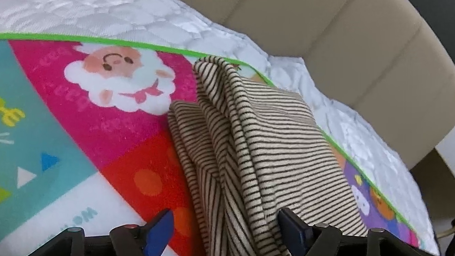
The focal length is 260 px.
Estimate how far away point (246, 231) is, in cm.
13.2
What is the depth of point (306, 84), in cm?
46.7
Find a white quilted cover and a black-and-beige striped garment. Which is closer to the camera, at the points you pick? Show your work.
White quilted cover: pixel (90, 3), depth ≈ 30.7 cm
Black-and-beige striped garment: pixel (254, 153), depth ≈ 14.2 cm
Depths: 14.2 < 30.7
Closer to the camera: black-and-beige striped garment
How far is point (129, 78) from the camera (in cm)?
24.0
